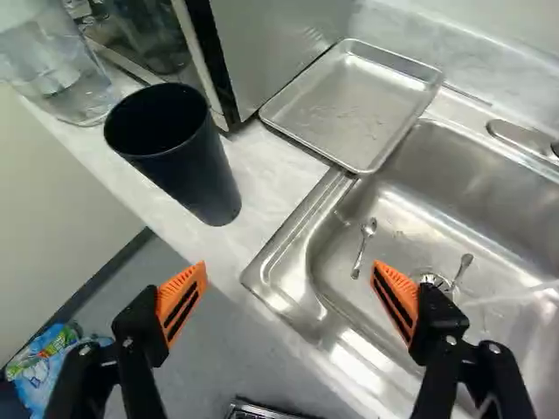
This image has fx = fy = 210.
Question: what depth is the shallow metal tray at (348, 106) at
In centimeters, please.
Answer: Roughly 41.2 centimeters from the viewpoint.

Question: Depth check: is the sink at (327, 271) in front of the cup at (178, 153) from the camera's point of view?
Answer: nope

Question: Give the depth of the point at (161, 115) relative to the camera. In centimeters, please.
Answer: Its depth is about 21.2 centimeters.

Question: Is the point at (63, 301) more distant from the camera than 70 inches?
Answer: nope

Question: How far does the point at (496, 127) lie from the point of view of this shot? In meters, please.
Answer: Its depth is about 0.379 meters.

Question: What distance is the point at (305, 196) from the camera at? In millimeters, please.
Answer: It's 332 millimeters away.

